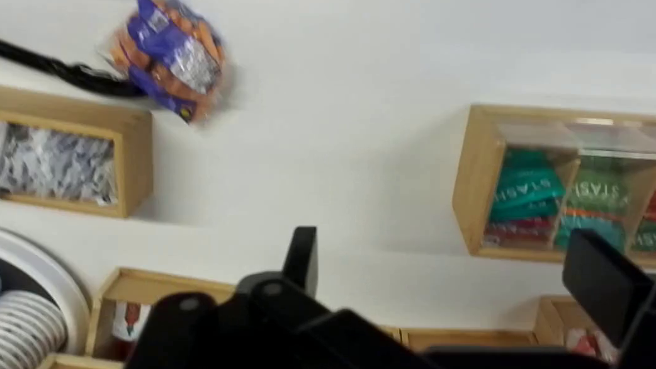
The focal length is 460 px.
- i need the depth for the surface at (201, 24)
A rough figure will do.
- about 43 centimeters
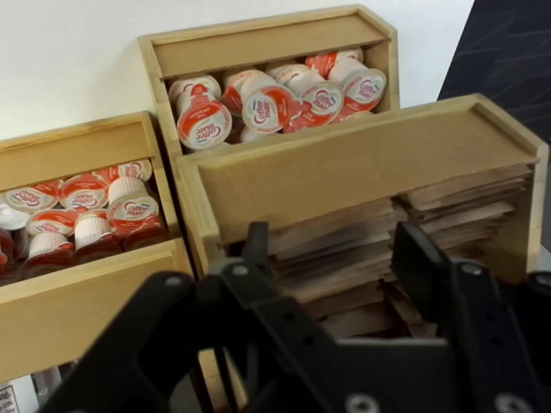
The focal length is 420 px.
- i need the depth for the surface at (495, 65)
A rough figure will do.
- about 165 centimeters
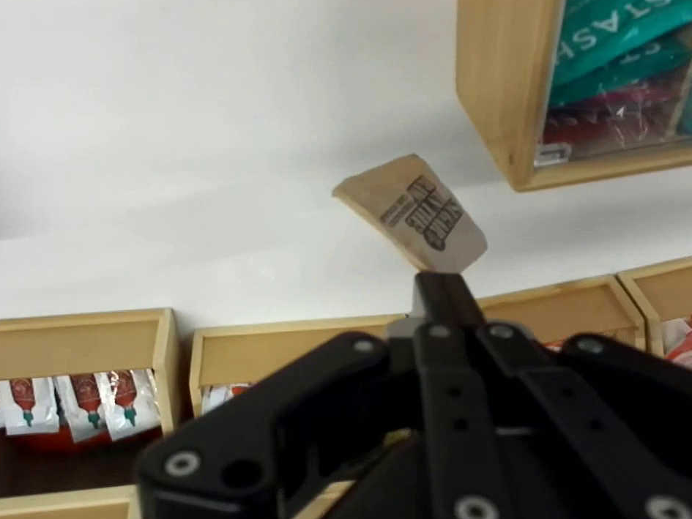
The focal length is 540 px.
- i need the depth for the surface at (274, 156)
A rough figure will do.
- about 33 centimeters
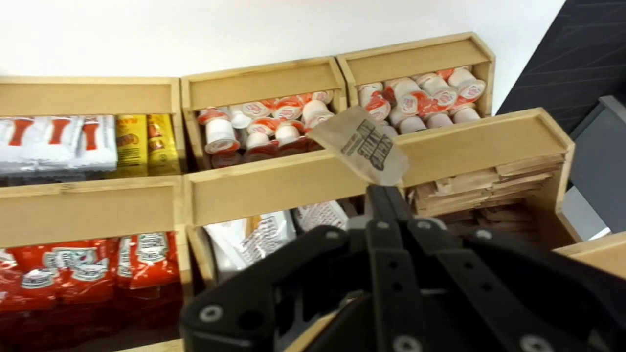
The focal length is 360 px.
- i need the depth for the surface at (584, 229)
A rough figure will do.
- about 227 centimeters
